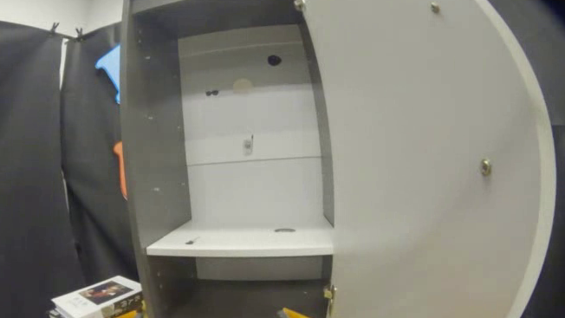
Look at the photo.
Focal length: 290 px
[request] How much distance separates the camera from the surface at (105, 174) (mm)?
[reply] 860 millimetres
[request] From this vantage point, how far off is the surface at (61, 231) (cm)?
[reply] 76.7 centimetres
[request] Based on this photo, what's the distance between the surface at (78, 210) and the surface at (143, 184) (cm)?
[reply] 66.7 centimetres
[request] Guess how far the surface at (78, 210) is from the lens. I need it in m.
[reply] 0.839 metres
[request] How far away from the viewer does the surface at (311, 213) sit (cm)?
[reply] 67.1 centimetres
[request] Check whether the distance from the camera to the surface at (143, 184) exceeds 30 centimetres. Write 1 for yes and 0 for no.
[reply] 1
